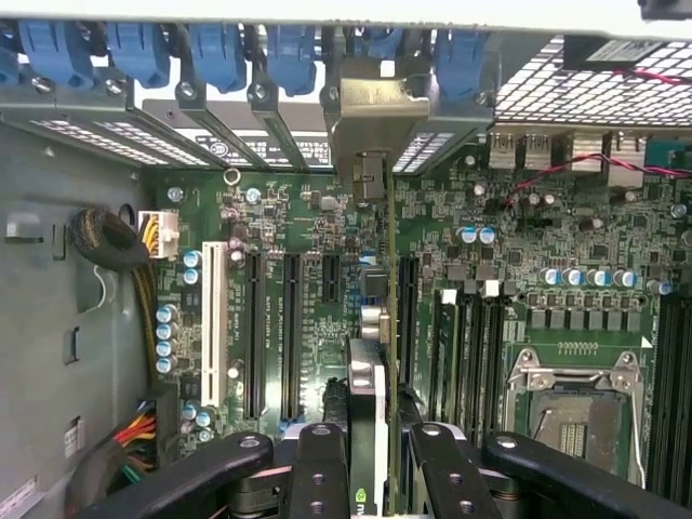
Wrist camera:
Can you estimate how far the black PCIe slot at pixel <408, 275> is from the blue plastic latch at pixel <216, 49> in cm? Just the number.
14.5
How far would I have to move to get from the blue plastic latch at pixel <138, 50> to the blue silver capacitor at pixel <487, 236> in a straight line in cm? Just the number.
17.2
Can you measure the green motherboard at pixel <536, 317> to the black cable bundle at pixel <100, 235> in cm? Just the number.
21.0
